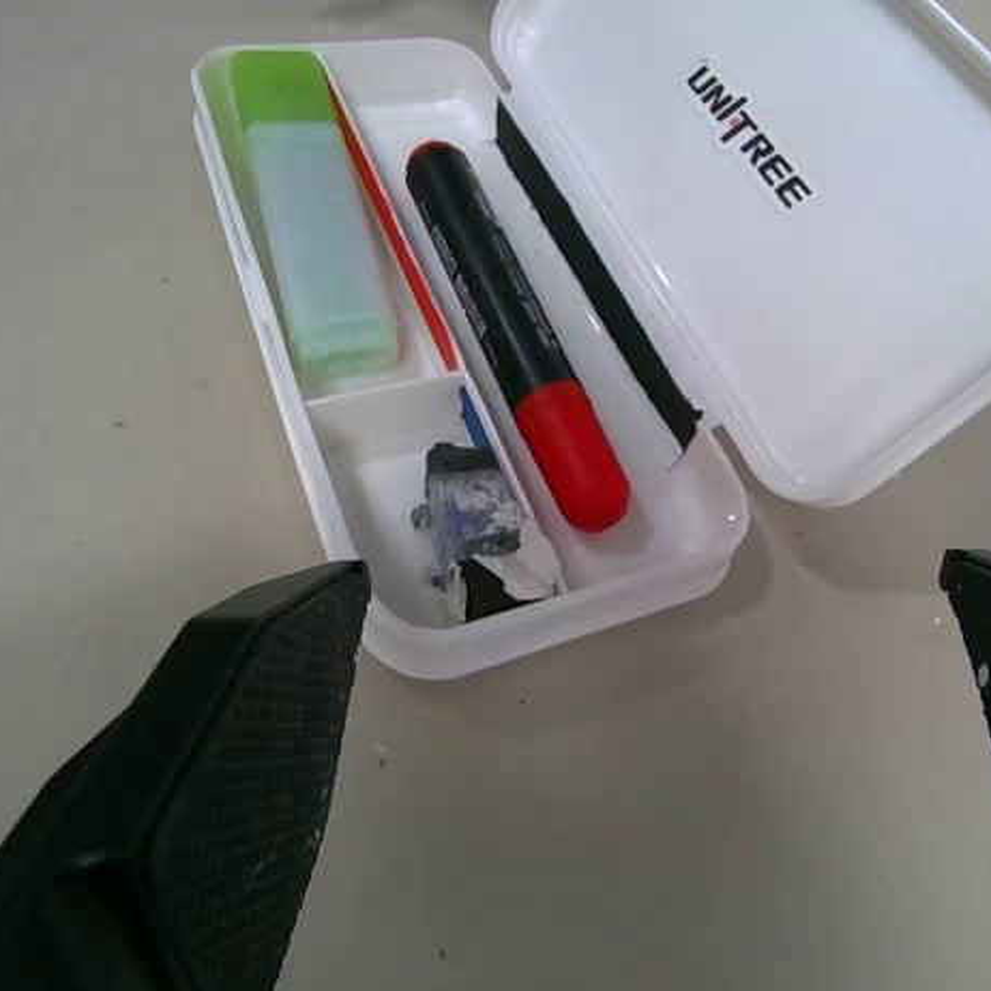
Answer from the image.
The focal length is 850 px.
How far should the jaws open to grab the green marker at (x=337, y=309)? 0.026 m
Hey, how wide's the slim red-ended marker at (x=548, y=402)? 0.017 m
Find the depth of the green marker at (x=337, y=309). 0.209 m
